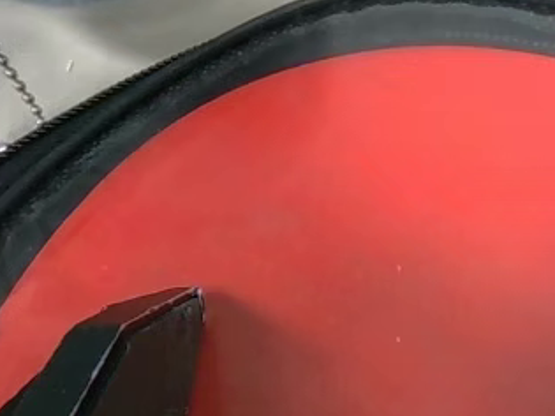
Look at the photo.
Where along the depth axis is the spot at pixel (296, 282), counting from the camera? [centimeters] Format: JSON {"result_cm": 10.6}
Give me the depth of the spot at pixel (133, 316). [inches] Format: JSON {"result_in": 3.3}
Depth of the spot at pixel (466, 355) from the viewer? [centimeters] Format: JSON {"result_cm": 9.6}
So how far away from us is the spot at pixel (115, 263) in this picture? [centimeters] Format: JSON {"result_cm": 10.9}
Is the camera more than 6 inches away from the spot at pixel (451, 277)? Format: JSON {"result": false}
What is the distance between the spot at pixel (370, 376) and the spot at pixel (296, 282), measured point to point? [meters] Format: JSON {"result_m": 0.018}
